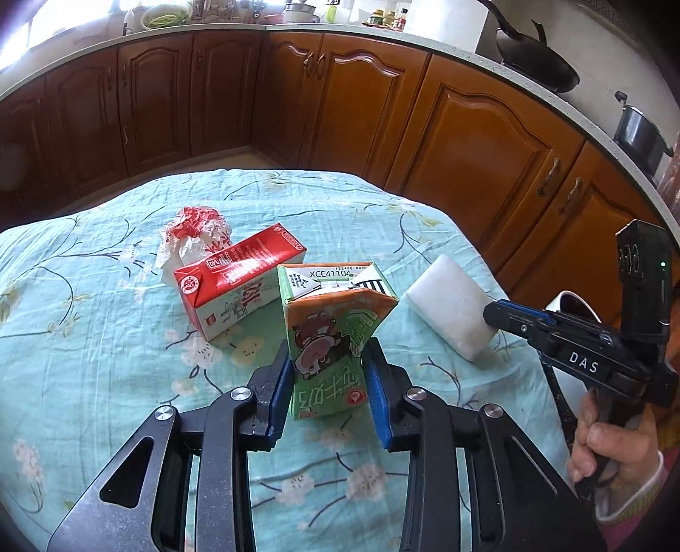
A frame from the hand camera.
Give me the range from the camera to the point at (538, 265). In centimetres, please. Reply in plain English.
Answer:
The point at (538, 265) is at a depth of 53.8 centimetres.
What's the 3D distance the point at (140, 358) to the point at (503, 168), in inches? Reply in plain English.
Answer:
Measured point to point, the point at (140, 358) and the point at (503, 168) are 30.1 inches apart.
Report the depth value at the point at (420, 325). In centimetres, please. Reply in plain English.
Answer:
Seen from the camera, the point at (420, 325) lies at a depth of 21.1 centimetres.
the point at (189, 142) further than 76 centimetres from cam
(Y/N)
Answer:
Y
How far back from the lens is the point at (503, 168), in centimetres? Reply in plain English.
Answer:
The range from the camera to the point at (503, 168) is 51.4 centimetres.
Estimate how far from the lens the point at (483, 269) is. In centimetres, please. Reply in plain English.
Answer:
The point at (483, 269) is at a depth of 27.8 centimetres.
